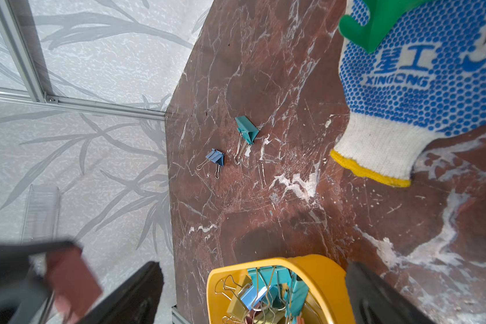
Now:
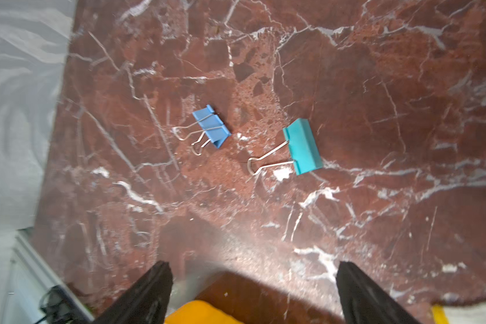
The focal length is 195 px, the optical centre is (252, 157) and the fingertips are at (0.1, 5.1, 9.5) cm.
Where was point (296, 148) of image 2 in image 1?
[241, 132]
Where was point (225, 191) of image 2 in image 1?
[233, 186]
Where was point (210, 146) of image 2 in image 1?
[220, 168]
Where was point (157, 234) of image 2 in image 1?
[219, 244]
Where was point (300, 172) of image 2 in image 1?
[252, 142]
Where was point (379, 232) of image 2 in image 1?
[292, 137]
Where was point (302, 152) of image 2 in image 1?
[243, 130]
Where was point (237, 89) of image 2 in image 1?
[220, 130]
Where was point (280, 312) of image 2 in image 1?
[280, 236]
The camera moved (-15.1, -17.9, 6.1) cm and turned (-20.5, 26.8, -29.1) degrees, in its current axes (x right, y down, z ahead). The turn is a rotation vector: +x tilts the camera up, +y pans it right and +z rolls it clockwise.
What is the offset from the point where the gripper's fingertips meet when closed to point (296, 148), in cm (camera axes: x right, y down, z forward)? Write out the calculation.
Same point in image 1: (241, 132)
Lens distortion: small
Without the rotation = (241, 132) rotated by (20.5, -26.8, 29.1) degrees = (174, 16)
Parallax in y = 16 - 148 = -132 px
Pixels from centre = 16 - 157 = -141 px
Depth = (focal length * move down - pixels from centre * move ahead) / parallax = (195 * (-17.9) - (-141) * 6.1) / (-132) = (-3490.5 - (-860.1)) / (-132) = -2630.4 / (-132) = 19.9 cm
Right of the camera = (x - centre x) * depth / focal length = (296 - 252) * 19.9 / 195 = 4.5 cm
Down from the camera = (y - centre y) * depth / focal length = (148 - 157) * 19.9 / 195 = -0.9 cm
Offset = (right, down, depth) - fingertips = (4.5, -0.9, 19.9) - (0.1, 5.1, 9.5) = (4.4, -6.0, 10.4) cm
Would the fingertips close on that exact spot? no
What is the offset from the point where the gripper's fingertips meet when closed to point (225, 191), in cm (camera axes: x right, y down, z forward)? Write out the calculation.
Same point in image 1: (233, 186)
Lens distortion: small
Without the rotation = (233, 186) rotated by (20.5, -26.8, 29.1) degrees = (135, 73)
Parallax in y = 73 - 191 = -118 px
Pixels from centre = 73 - 157 = -84 px
Depth = (focal length * move down - pixels from centre * move ahead) / parallax = (195 * (-17.9) - (-84) * 6.1) / (-118) = (-3490.5 - (-512.4)) / (-118) = -2978.1 / (-118) = 25.2 cm
Right of the camera: about -3.5 cm
Down from the camera: about 4.1 cm
Offset = (right, down, depth) - fingertips = (-3.5, 4.1, 25.2) - (0.1, 5.1, 9.5) = (-3.6, -1.0, 15.7) cm
Would the fingertips close on that exact spot? no
